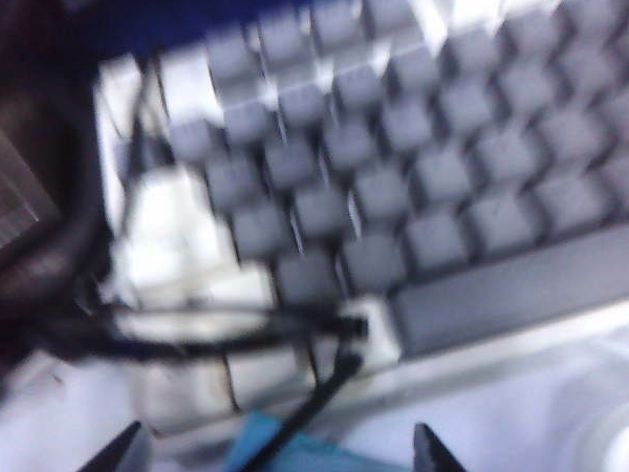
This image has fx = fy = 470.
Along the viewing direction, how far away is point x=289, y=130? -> 15.3 cm
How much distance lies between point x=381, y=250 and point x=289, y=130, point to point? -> 5.0 cm
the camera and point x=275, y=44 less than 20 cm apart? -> yes
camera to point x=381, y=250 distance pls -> 13.4 cm
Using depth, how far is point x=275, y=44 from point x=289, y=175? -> 5.2 cm
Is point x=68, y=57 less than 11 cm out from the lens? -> no
